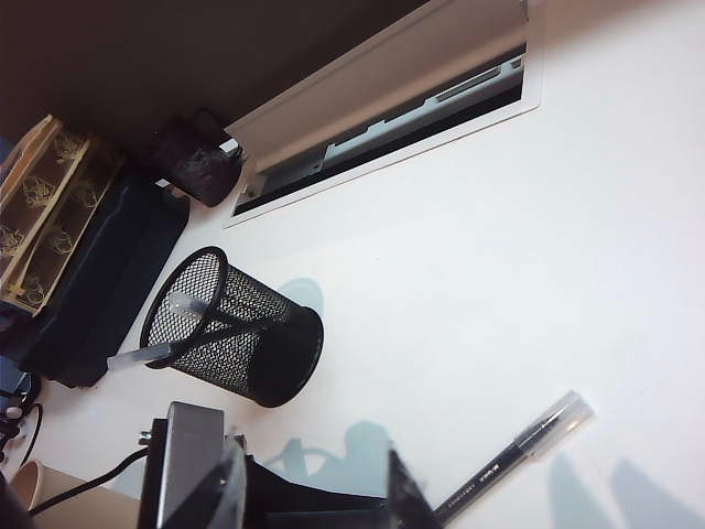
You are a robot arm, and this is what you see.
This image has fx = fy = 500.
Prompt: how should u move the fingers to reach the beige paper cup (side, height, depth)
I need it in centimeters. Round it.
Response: 19 centimeters left, 28 centimeters down and 17 centimeters forward.

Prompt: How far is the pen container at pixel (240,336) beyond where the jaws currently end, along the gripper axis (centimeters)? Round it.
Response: 20 centimeters.

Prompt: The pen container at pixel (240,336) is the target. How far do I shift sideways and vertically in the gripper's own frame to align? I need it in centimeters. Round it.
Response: 7 centimeters left and 14 centimeters down.

